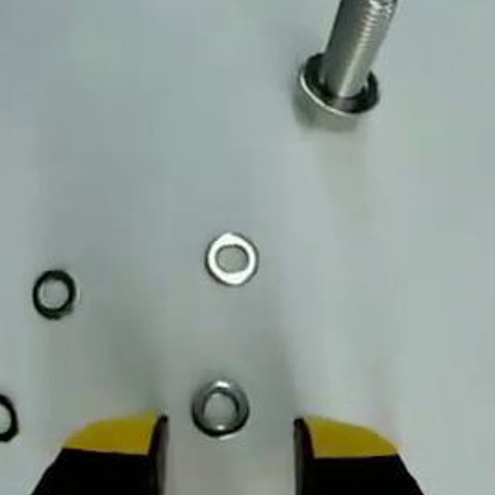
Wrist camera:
Operator: If a person has spotted the large bolt at (338, 82), is looking leftward in the picture the right advice for finding the small washer at (230, 241)?
Robot: Yes
Operator: Trimming the picture strip by strip from its bottom, does the small washer at (230, 241) survive longer than the large bolt at (338, 82)?
Robot: No
Operator: If an object at the centre and the large bolt at (338, 82) were listed from left to right, would the large bolt at (338, 82) be listed after or before the centre object?
Robot: After
